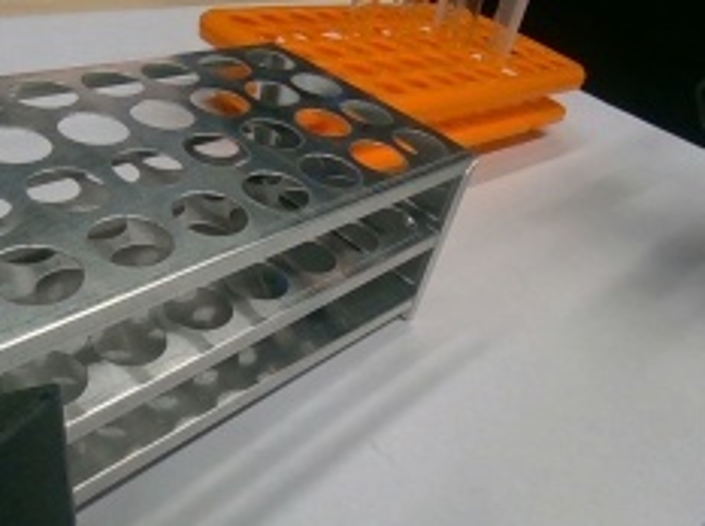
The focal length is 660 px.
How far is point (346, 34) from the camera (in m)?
0.379
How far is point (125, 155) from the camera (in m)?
0.172
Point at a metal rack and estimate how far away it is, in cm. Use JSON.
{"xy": [65, 240], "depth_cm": 14.0}
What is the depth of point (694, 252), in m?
0.387
